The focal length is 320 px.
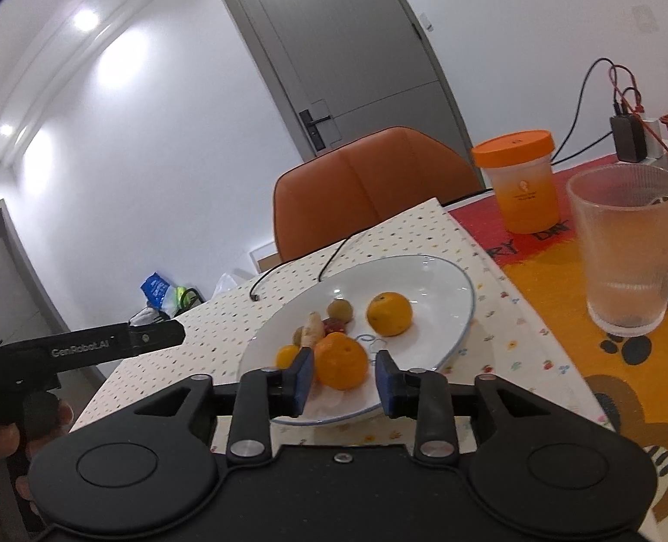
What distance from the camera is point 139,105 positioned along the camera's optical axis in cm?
154.2

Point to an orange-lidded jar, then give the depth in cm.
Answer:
(522, 183), 29.9 cm

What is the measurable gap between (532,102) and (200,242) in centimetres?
186.5

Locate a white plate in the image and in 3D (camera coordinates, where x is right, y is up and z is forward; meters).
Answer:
(438, 278), at (0.091, -0.006, 0.274)

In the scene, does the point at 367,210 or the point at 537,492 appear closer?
the point at 537,492

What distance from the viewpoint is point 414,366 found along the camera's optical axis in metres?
0.224

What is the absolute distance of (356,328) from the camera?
30.3 centimetres

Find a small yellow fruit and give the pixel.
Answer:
(287,355)

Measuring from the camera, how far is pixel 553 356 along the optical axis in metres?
0.168

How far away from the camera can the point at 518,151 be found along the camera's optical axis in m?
0.278

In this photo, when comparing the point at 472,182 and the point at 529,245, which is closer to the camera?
the point at 529,245

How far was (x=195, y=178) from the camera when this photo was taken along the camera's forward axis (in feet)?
5.684

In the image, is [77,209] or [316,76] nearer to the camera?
[316,76]

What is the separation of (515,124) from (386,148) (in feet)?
2.299

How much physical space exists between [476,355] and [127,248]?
7.627ft

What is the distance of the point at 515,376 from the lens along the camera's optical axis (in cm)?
17.6

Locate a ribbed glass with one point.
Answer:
(624,248)

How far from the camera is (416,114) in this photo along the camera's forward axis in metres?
1.524

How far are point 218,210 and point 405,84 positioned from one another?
126.6 cm

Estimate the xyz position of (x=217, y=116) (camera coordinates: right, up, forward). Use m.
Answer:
(-0.654, 0.870, 1.583)

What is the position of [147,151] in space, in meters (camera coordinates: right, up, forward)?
(-1.159, 0.743, 1.668)
